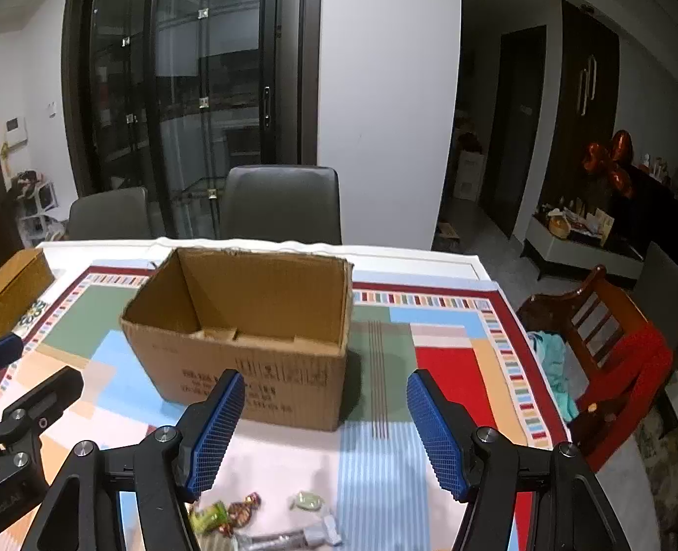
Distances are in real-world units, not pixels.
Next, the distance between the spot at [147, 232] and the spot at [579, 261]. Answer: ~262.4 cm
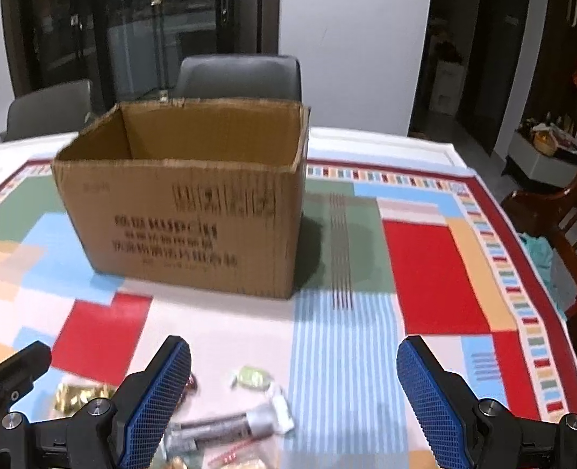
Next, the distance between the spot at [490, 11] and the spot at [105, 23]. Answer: ~309.4 cm
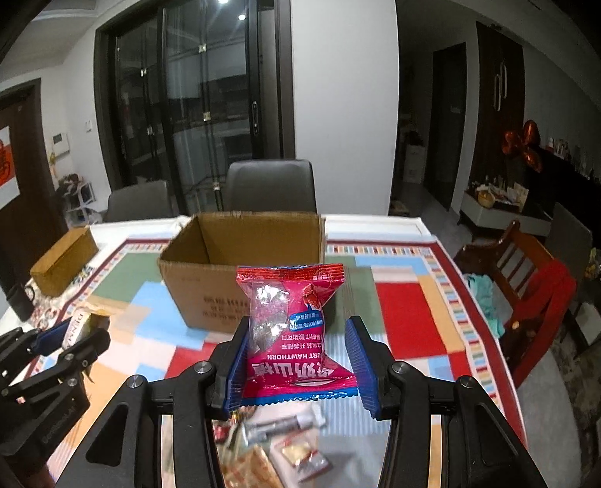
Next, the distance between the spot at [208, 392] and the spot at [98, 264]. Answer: ~76.4 cm
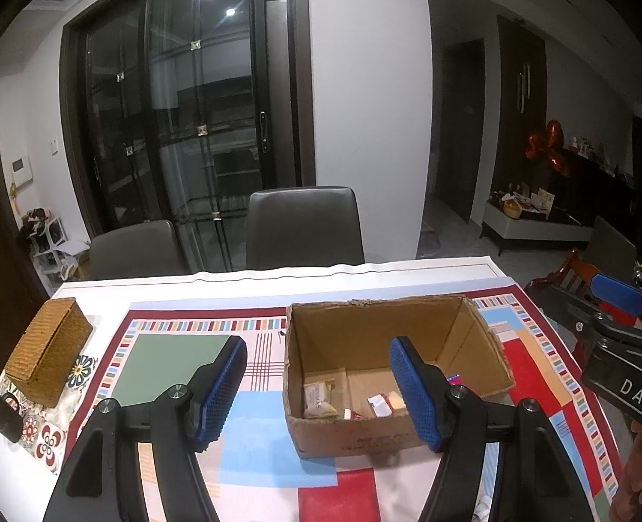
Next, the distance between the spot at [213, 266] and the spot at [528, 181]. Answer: ~292.5 cm
